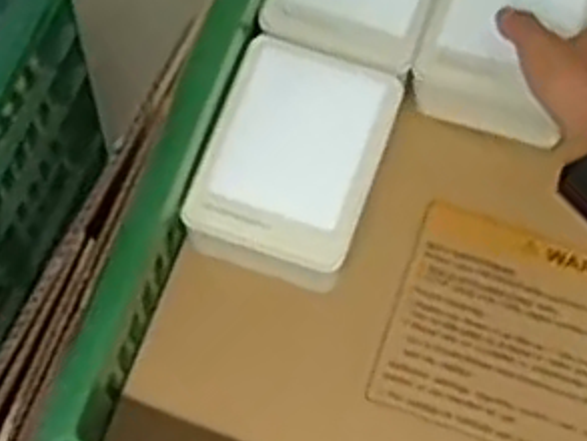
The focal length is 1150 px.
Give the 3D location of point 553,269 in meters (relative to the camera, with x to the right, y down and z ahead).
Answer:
(0.165, 0.031, 0.735)

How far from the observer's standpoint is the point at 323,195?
697 mm

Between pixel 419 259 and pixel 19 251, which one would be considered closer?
pixel 419 259

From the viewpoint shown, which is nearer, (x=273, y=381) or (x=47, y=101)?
(x=273, y=381)

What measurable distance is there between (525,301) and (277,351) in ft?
0.524

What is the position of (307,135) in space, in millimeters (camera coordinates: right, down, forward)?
(8, -52, 707)

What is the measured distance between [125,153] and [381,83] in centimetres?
19.6

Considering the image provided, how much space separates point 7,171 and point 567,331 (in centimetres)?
38.5

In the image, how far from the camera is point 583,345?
71.7cm

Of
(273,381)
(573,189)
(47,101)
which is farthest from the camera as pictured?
(47,101)

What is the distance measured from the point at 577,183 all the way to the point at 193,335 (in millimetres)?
267

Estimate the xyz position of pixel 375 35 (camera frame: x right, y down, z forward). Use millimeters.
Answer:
(53, -120, 752)

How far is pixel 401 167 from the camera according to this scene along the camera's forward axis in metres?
0.746

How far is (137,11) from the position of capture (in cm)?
113.1

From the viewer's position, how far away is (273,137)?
707mm

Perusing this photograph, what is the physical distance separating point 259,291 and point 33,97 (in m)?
0.203

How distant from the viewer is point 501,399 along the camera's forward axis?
708mm

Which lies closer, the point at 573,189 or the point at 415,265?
the point at 573,189

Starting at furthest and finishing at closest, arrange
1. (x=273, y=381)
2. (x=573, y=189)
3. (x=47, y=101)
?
1. (x=47, y=101)
2. (x=273, y=381)
3. (x=573, y=189)

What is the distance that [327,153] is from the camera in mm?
704

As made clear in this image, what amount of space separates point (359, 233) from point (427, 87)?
0.101 m

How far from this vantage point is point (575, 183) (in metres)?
0.549

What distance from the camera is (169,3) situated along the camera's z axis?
114.1cm
